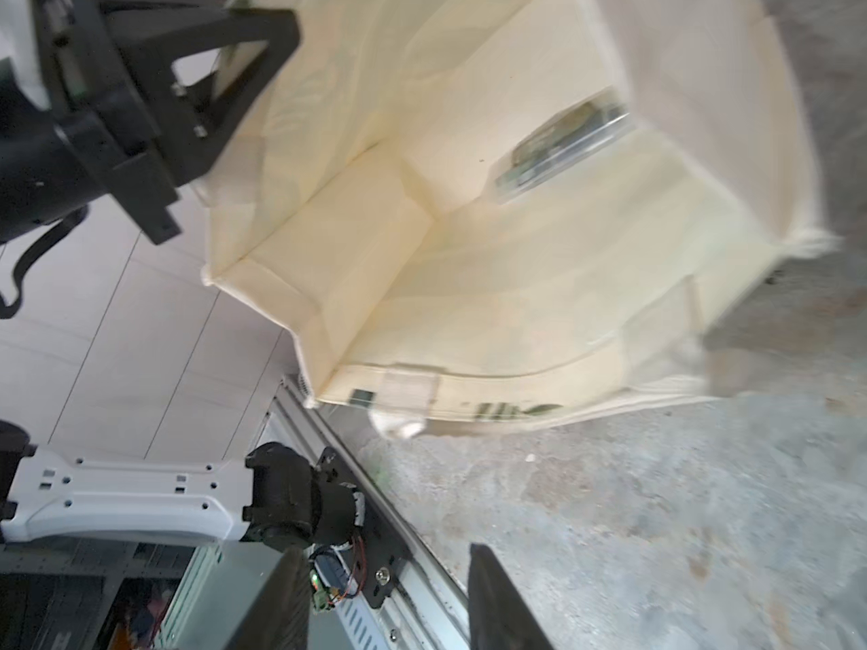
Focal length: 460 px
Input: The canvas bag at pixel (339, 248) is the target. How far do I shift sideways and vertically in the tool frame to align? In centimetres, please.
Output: 3.4 left, 3.1 down
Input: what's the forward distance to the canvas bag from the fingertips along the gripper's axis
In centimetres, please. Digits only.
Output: 26.0
